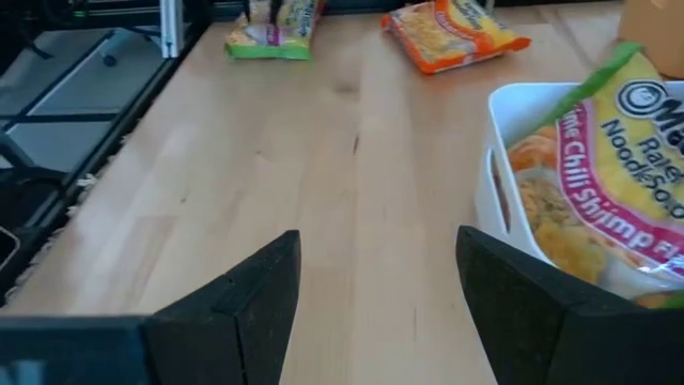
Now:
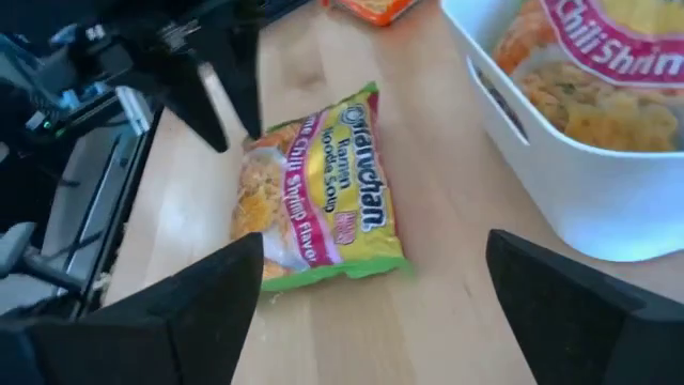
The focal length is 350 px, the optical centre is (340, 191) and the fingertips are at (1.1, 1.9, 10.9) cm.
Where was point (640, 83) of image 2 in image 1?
[595, 228]
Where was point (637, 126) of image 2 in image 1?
[581, 255]
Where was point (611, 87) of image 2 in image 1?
[577, 220]
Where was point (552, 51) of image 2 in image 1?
[549, 174]
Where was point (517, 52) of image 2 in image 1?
[525, 160]
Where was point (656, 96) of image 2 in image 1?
[601, 241]
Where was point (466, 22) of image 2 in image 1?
[499, 118]
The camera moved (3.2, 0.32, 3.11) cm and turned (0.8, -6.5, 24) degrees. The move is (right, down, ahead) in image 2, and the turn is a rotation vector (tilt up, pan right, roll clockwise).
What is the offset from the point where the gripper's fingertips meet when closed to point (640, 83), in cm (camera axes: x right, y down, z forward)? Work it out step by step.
Match in image 1: (595, 228)
Lens distortion: small
With the camera's turn undone = (595, 228) rotated by (-0.8, 6.5, -24) degrees = (654, 111)
Parallax in y = 111 - 83 = 28 px
Pixels from centre = 111 - 191 = -80 px
Depth = (focal length * move down - pixels from centre * move ahead) / parallax = (350 * 0.32 - (-80) * 3.11) / 28 = (112 - (-248.8)) / 28 = 360.8 / 28 = 12.9 cm
Right of the camera = (x - centre x) * depth / focal length = (640 - 340) * 12.9 / 350 = 11.1 cm
Down from the camera = (y - centre y) * depth / focal length = (83 - 191) * 12.9 / 350 = -4.0 cm
From the fingertips = (right, down, depth) - fingertips = (11.1, -4.0, 12.9) - (1.1, 1.9, 10.9) = (10.0, -5.9, 2.0) cm
Between the fingers? no
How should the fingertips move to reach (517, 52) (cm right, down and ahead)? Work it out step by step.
Match in image 1: (525, 160)
Lens distortion: small
With the camera's turn undone = (525, 160) rotated by (-0.8, 6.5, -24) degrees = (547, 77)
Parallax in x = 547 - 517 = 30 px
Pixels from centre = 547 - 340 = 207 px
Depth = (focal length * move right - pixels from centre * move ahead) / parallax = (350 * 3.2 - 207 * 3.11) / 30 = (1120 - 643.77) / 30 = 476.23 / 30 = 15.9 cm
Right of the camera = (x - centre x) * depth / focal length = (517 - 340) * 15.9 / 350 = 8.0 cm
Down from the camera = (y - centre y) * depth / focal length = (52 - 191) * 15.9 / 350 = -6.3 cm
From the fingertips = (right, down, depth) - fingertips = (8.0, -6.3, 15.9) - (1.1, 1.9, 10.9) = (6.9, -8.2, 5.0) cm
Between the fingers? no
